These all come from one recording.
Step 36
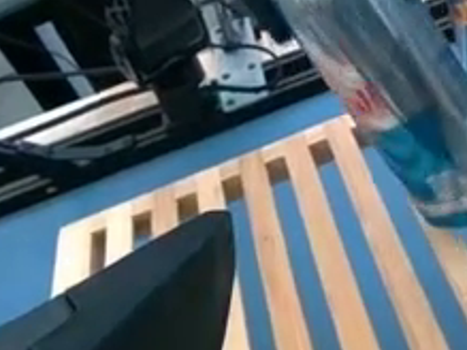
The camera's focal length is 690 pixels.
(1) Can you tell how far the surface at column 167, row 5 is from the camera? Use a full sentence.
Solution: The depth of the surface at column 167, row 5 is 66.4 cm.
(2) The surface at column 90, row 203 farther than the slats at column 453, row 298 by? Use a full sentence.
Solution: Along the depth axis, the surface at column 90, row 203 lies beyond the slats at column 453, row 298 by 44.2 cm.
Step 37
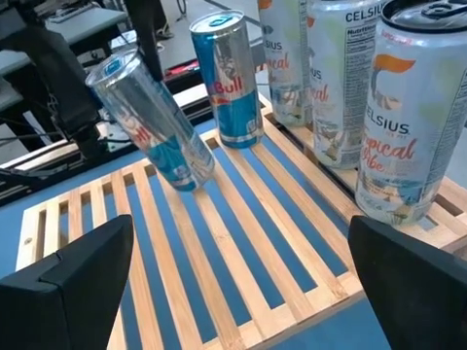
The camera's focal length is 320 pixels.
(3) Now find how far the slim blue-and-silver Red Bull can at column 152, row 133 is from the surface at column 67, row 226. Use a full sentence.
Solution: A straight line from the surface at column 67, row 226 to the slim blue-and-silver Red Bull can at column 152, row 133 would be 16.4 cm long.
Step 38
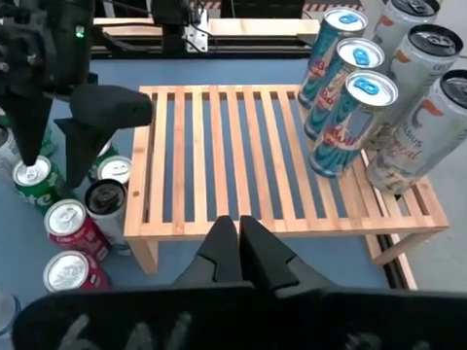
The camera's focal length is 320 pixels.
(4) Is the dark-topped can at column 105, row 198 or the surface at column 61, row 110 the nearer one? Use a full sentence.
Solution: Of the dark-topped can at column 105, row 198 and the surface at column 61, row 110, the one in front from the camera's view is the dark-topped can at column 105, row 198.
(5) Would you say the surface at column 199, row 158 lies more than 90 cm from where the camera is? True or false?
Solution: false
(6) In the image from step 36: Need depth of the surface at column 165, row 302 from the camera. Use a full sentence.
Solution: The z-distance from the camera to the surface at column 165, row 302 is 8.6 cm.
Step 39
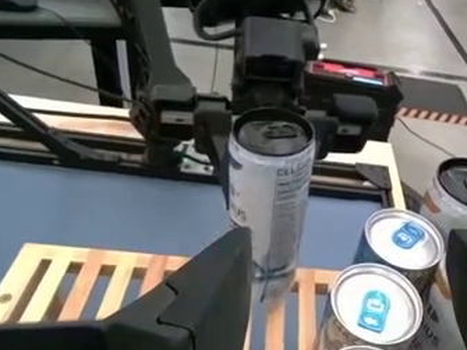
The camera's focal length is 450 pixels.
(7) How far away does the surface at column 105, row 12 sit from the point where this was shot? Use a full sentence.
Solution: The distance between the lens and the surface at column 105, row 12 is 106.8 cm.
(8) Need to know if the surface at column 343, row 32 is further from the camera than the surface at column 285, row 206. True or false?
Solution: true
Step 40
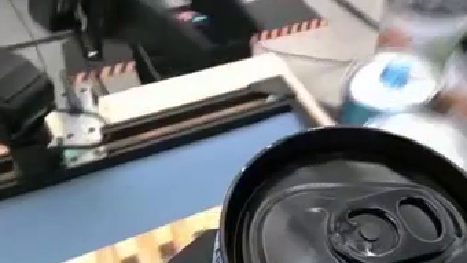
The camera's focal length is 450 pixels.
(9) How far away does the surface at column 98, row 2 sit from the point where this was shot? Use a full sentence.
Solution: In this image, the depth of the surface at column 98, row 2 is roughly 30.9 cm.
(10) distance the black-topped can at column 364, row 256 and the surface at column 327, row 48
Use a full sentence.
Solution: Measured in 3D, the distance from the black-topped can at column 364, row 256 to the surface at column 327, row 48 is 254.7 cm.
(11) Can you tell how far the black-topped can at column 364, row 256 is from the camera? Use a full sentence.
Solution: From where the picture was taken, the black-topped can at column 364, row 256 is about 7.6 cm away.
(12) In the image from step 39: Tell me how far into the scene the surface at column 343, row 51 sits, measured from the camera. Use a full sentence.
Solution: Along the camera's viewing axis, the surface at column 343, row 51 is 306.4 cm out.
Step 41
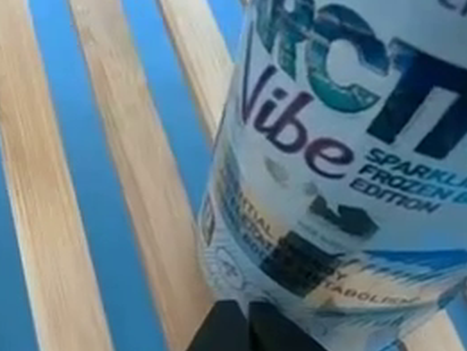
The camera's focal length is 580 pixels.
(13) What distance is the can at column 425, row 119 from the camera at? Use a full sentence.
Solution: The depth of the can at column 425, row 119 is 6.4 cm.
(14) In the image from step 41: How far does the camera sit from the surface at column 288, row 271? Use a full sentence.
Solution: Seen from the camera, the surface at column 288, row 271 lies at a depth of 9.6 cm.
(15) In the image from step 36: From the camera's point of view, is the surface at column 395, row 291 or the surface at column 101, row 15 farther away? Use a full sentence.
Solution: Given the surface at column 101, row 15 and the surface at column 395, row 291, the farther one from the lens is the surface at column 101, row 15.
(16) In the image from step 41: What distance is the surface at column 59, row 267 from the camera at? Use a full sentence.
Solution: Seen from the camera, the surface at column 59, row 267 lies at a depth of 12.7 cm.
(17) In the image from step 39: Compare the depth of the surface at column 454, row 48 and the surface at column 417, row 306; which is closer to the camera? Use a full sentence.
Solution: Of the surface at column 454, row 48 and the surface at column 417, row 306, the one in front from the camera's view is the surface at column 417, row 306.
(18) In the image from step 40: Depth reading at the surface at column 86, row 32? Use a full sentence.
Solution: The estimated depth of the surface at column 86, row 32 from the camera is 32.2 cm.
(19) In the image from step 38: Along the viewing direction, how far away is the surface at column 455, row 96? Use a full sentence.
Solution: Relative to the camera, the surface at column 455, row 96 sits at a depth of 30.0 cm.
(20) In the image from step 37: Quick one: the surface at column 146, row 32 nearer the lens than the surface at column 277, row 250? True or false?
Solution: true
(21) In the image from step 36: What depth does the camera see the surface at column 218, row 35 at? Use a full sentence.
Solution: The camera sees the surface at column 218, row 35 at a depth of 86.0 cm.
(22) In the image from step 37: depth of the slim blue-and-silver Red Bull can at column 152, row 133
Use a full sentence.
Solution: Judging by eye, the slim blue-and-silver Red Bull can at column 152, row 133 is 27.1 cm from the camera.
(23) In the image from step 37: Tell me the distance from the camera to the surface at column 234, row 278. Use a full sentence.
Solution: Judging by eye, the surface at column 234, row 278 is 24.8 cm from the camera.
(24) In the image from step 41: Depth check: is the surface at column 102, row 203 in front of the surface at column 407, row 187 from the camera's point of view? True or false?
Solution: false
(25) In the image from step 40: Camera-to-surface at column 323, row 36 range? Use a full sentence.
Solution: The camera depth at the surface at column 323, row 36 is 263.0 cm.
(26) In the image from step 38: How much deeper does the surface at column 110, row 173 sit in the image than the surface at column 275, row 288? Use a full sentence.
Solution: Along the optical axis, the surface at column 110, row 173 is offset behind the surface at column 275, row 288 by 38.7 cm.
